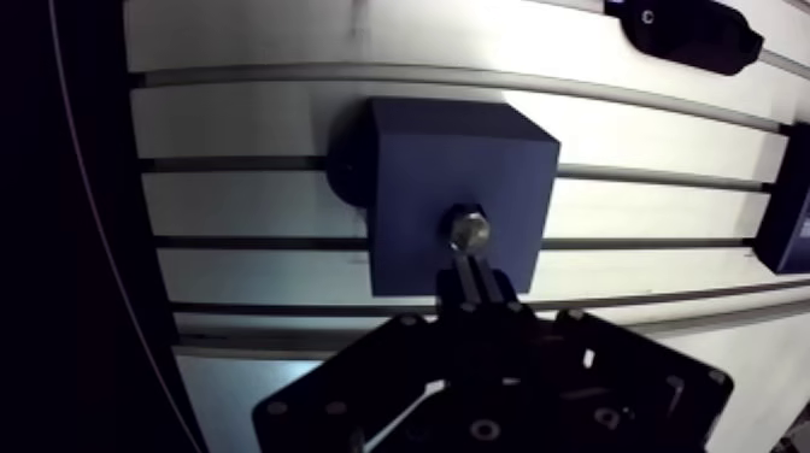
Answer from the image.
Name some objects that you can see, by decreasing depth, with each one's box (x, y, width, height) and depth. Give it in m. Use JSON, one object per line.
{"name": "dark round object", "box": [325, 104, 53, 104], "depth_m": 0.235}
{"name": "black handheld tool", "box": [604, 0, 159, 76], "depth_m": 0.186}
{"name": "metal knob", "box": [450, 212, 41, 42], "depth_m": 0.185}
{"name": "dark blue block", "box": [364, 98, 195, 198], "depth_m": 0.176}

